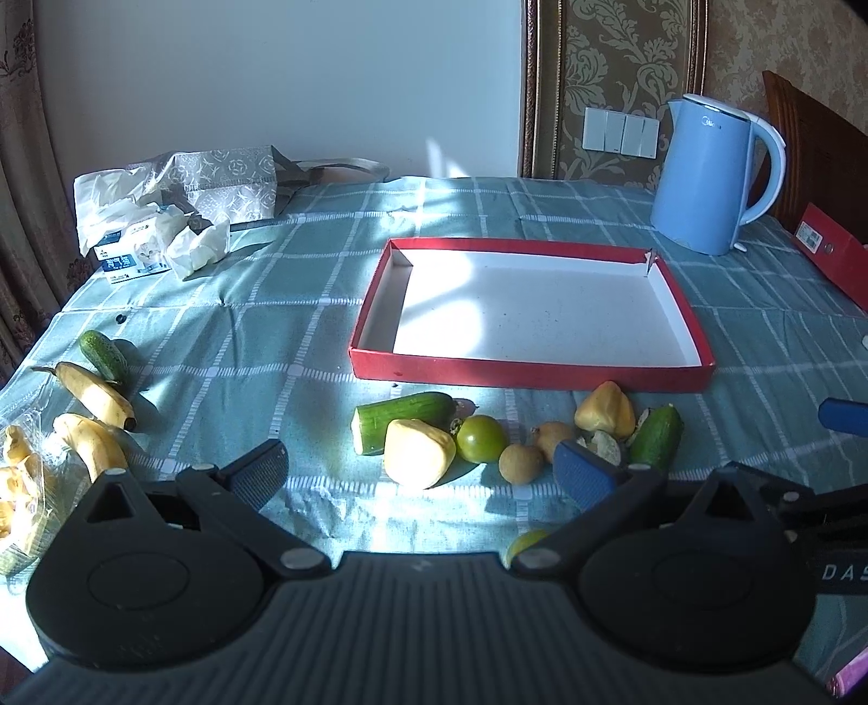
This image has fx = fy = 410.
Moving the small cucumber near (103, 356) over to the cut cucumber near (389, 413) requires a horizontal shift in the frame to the right.
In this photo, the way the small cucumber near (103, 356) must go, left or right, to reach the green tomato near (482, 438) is right.
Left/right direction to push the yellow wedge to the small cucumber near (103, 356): left.
